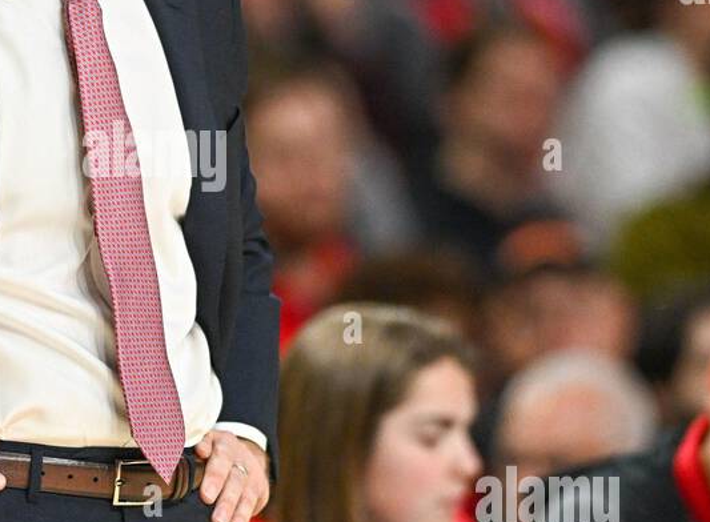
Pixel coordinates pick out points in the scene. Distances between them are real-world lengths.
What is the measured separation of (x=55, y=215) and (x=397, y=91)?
7449mm

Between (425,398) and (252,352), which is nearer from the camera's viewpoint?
(252,352)

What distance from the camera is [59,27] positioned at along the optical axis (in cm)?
383

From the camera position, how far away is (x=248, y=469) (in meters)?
3.92

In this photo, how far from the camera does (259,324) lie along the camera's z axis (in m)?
4.13

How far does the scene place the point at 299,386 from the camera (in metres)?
6.44

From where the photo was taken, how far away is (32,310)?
12.2 ft

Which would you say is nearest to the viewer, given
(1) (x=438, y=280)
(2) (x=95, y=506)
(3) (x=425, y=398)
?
(2) (x=95, y=506)

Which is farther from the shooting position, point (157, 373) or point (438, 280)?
point (438, 280)

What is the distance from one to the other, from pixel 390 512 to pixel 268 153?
3.04 meters

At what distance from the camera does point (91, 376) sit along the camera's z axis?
3.70m

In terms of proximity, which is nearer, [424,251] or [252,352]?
[252,352]

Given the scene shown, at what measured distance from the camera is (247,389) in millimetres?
4040

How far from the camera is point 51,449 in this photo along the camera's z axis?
12.1ft

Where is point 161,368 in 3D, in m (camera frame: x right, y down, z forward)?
(-0.15, 0.08, 3.72)

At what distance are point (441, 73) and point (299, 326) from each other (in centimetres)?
266

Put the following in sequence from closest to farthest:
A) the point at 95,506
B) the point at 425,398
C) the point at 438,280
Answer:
the point at 95,506 < the point at 425,398 < the point at 438,280

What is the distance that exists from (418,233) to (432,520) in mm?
4118

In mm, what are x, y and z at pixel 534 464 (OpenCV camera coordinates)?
(274, 310, 7470)

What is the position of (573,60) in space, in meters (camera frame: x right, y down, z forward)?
(0.53, -0.48, 11.81)

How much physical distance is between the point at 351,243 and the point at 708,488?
3.89 m

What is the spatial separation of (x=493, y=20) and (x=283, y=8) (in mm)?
976

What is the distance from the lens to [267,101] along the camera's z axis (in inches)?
370
